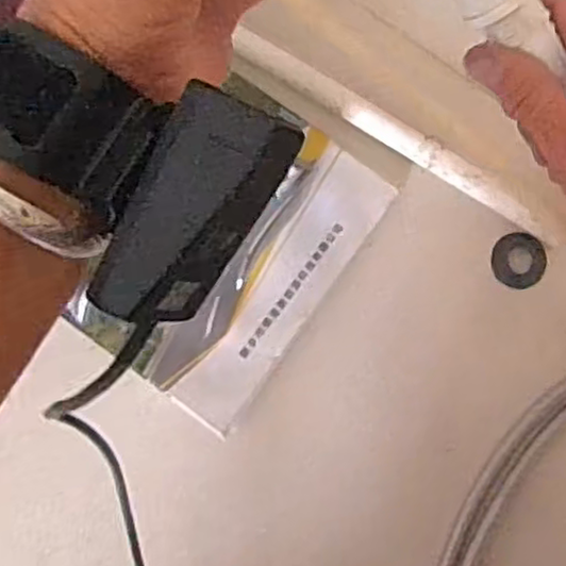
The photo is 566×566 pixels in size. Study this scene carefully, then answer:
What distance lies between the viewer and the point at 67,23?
0.663ft

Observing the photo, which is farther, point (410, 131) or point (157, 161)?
point (410, 131)

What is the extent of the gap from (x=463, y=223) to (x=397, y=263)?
0.195 ft

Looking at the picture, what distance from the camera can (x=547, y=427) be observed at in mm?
521

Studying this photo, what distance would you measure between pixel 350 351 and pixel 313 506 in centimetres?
11.3

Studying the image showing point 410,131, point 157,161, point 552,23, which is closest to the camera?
point 157,161

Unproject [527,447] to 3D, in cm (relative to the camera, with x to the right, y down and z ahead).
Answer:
(17.6, 11.6, 52.1)

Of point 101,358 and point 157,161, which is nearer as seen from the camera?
point 157,161

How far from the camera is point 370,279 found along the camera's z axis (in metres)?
0.550

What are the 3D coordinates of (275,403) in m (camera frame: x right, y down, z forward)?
(-0.002, 0.084, 0.559)

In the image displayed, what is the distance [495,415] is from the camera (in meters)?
0.555

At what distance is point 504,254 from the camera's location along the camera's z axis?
1.763ft

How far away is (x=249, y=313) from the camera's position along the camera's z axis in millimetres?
548

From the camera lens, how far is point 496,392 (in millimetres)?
554

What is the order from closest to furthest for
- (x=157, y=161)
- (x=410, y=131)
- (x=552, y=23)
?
(x=157, y=161), (x=552, y=23), (x=410, y=131)

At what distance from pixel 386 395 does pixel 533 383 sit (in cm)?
11.2

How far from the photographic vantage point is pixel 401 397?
561mm

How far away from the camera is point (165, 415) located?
1.819ft

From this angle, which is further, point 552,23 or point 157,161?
point 552,23

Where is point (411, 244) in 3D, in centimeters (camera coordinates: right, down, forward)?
(9.9, -3.0, 54.7)

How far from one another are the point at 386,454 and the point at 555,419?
0.420ft

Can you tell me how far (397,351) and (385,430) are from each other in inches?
2.25

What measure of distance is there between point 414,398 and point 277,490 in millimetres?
118
